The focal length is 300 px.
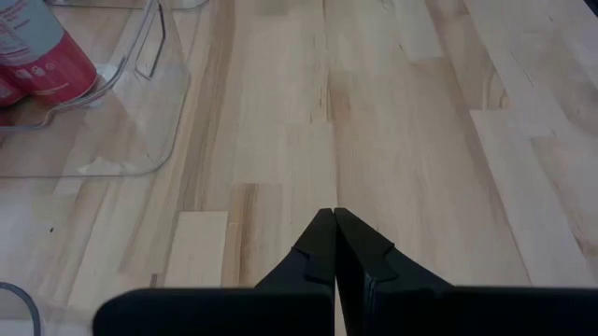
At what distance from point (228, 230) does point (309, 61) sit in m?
0.21

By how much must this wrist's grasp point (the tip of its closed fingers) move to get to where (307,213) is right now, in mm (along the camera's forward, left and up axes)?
(144, 5, -16)

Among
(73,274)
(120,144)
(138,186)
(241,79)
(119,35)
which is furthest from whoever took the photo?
(119,35)

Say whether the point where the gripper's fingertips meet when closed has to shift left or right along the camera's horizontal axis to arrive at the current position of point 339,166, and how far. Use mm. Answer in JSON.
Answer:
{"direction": "right", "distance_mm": 25}

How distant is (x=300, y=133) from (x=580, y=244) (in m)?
0.25

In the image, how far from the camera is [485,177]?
0.27 metres

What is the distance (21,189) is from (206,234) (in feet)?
0.60

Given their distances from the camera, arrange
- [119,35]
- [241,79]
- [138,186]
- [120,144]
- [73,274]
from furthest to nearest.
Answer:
[119,35]
[241,79]
[120,144]
[138,186]
[73,274]

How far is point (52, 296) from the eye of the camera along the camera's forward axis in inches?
8.86

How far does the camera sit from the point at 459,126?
29.4cm

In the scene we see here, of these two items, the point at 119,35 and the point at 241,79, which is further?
the point at 119,35

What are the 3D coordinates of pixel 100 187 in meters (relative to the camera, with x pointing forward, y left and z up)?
(0.271, 0.181, -0.015)

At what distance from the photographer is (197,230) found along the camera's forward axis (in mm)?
248

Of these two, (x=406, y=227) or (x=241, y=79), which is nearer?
(x=406, y=227)

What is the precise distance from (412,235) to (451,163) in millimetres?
82

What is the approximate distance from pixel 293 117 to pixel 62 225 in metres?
0.23

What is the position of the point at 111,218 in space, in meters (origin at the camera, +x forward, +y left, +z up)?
(0.255, 0.161, -0.041)

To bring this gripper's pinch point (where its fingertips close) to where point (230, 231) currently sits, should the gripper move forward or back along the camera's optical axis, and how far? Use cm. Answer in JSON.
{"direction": "forward", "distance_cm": 13.7}

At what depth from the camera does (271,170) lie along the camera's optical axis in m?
0.28

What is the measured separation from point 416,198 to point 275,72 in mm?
201

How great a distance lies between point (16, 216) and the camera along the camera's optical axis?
0.847 feet

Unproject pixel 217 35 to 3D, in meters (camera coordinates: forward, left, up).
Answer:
(0.373, 0.104, 0.169)

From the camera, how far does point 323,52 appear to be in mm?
352

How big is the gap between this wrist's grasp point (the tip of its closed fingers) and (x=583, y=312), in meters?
0.08

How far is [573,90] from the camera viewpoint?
1.030 feet

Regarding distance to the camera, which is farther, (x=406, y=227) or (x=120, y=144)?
(x=120, y=144)

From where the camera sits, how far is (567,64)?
33.2cm
